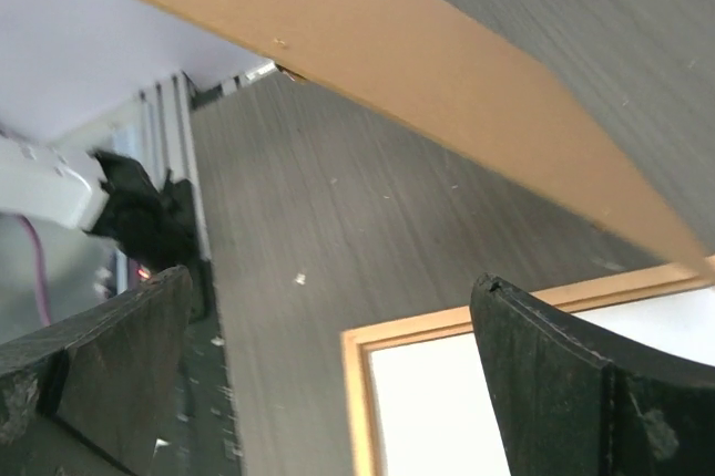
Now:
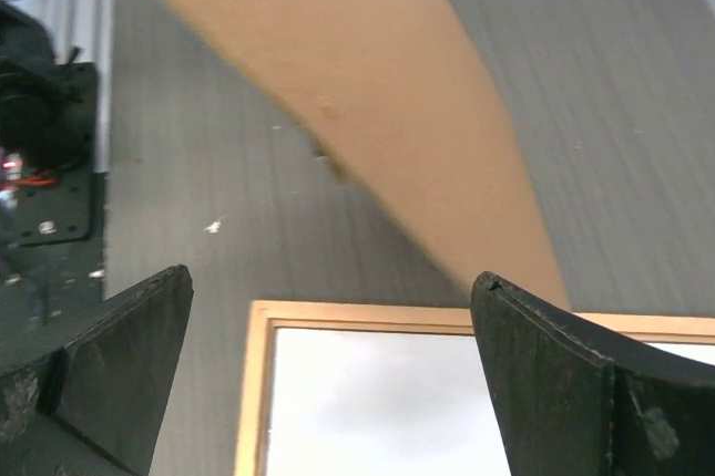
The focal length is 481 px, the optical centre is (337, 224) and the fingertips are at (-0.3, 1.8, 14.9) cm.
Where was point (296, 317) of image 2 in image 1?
[383, 337]
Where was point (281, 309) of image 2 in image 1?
[368, 334]
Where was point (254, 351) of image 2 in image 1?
[352, 376]
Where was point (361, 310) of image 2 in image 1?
[443, 316]
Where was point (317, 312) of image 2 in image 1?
[401, 328]
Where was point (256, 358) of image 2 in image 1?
[355, 381]
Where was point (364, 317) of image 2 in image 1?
[446, 322]
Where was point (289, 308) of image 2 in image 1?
[376, 331]
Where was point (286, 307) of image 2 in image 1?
[372, 330]
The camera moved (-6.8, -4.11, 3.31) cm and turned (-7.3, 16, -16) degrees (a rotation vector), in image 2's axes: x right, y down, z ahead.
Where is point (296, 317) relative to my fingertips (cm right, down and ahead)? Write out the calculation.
Match in image 1: (383, 337)
Lens distortion: small
Without the rotation = (383, 337) rotated by (7.3, -16, 16) degrees = (225, 265)
Parallax in x = 225 − 296 = -71 px
Pixels from centre = 225 − 337 = -112 px
Depth = (focal length × move right − pixels from centre × move ahead) ÷ parallax = (481 × (-6.8) − (-112) × 3.31) ÷ (-71) = (-3270.8 − (-370.72)) ÷ (-71) = -2900.08 ÷ (-71) = 40.8 cm
Right of the camera = (x − centre x) × depth ÷ focal length = (296 − 337) × 40.8 ÷ 481 = -3.5 cm
Down from the camera = (y − centre y) × depth ÷ focal length = (317 − 224) × 40.8 ÷ 481 = 7.9 cm
From the fingertips = (right, down, depth) − fingertips = (-3.5, 7.9, 40.8) − (-0.3, 1.8, 14.9) = (-3.2, 6.1, 25.9) cm
Would the fingertips close on that exact spot? no
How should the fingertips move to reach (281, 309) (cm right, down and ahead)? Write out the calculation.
Match in image 1: (368, 334)
Lens distortion: small
Without the rotation = (368, 334) rotated by (7.3, -16, 16) degrees = (211, 259)
Parallax in x = 211 − 281 = -70 px
Pixels from centre = 211 − 337 = -126 px
Depth = (focal length × move right − pixels from centre × move ahead) ÷ parallax = (481 × (-6.8) − (-126) × 3.31) ÷ (-70) = (-3270.8 − (-417.06)) ÷ (-70) = -2853.74 ÷ (-70) = 40.8 cm
Right of the camera = (x − centre x) × depth ÷ focal length = (281 − 337) × 40.8 ÷ 481 = -4.8 cm
Down from the camera = (y − centre y) × depth ÷ focal length = (309 − 224) × 40.8 ÷ 481 = 7.2 cm
From the fingertips = (right, down, depth) − fingertips = (-4.8, 7.2, 40.8) − (-0.3, 1.8, 14.9) = (-4.5, 5.4, 25.9) cm
Would the fingertips close on that exact spot? no
